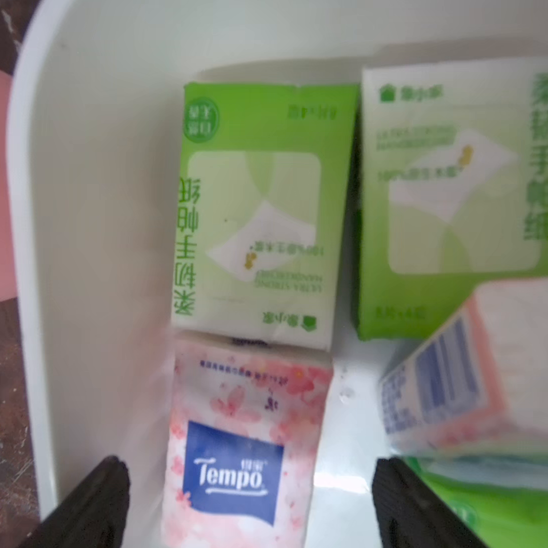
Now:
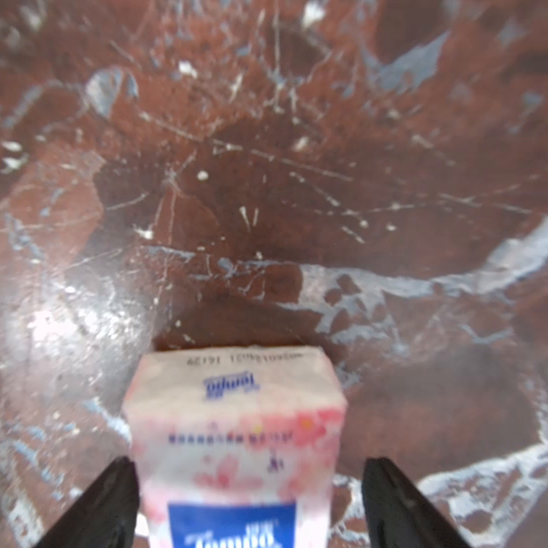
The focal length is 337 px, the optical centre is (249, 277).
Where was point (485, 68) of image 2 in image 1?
out of view
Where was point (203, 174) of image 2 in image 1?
out of view
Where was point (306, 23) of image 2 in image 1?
out of view
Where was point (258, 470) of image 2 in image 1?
moved
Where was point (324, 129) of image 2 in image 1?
out of view
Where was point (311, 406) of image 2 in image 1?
moved
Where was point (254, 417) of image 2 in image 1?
moved
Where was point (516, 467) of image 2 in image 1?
out of view
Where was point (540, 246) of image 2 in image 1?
out of view
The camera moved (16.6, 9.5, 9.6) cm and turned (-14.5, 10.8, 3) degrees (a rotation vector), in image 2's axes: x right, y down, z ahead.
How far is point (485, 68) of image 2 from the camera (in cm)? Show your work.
Same point in image 1: out of view, so can't triangulate
Estimated depth: about 8.0 cm
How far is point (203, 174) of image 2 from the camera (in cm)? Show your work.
Same point in image 1: out of view, so can't triangulate
Estimated depth: about 8.5 cm
